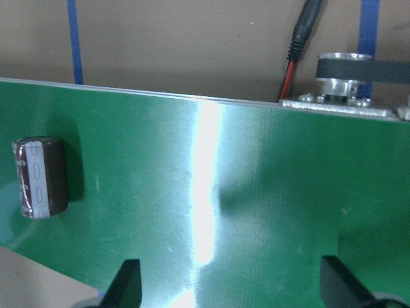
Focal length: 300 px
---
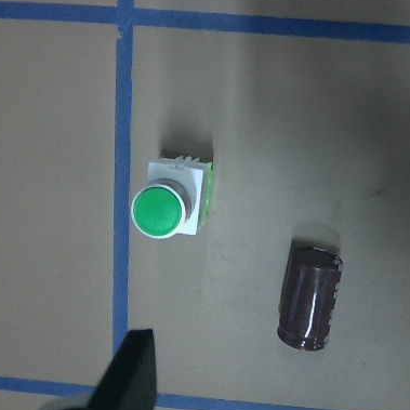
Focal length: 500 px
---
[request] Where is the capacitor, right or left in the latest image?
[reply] right
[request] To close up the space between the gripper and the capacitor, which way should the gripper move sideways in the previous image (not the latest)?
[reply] left
